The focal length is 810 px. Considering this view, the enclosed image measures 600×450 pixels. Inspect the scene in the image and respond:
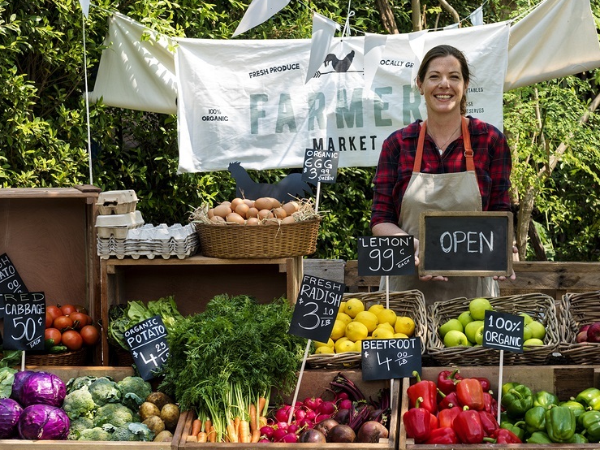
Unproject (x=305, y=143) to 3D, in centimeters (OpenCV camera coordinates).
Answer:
(4, -54, 537)

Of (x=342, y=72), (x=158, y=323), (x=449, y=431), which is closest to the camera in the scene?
(x=449, y=431)

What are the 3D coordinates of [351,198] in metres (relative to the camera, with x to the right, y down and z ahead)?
(0.41, -0.21, 6.59)

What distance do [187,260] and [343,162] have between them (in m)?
1.82

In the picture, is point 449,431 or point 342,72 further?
point 342,72

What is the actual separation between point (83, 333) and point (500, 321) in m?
1.94

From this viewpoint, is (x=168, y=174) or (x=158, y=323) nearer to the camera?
(x=158, y=323)

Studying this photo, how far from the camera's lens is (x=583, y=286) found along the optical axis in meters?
5.01

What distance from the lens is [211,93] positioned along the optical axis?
5.32 meters

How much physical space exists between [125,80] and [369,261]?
9.69 ft

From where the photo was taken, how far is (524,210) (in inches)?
263

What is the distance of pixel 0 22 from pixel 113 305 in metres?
2.13

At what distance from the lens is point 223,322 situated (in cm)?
323

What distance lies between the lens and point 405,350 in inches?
121

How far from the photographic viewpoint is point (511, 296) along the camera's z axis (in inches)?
141

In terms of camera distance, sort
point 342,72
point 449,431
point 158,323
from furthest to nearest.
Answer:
point 342,72 → point 158,323 → point 449,431

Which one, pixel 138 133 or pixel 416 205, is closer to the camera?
pixel 416 205

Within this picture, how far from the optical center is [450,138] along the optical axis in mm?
3746

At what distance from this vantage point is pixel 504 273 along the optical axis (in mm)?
3227

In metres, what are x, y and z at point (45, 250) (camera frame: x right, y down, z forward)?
(-1.28, 0.13, 4.14)

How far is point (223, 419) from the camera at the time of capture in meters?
2.96

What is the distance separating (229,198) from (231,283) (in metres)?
2.18

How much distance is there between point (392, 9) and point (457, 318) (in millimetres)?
3916
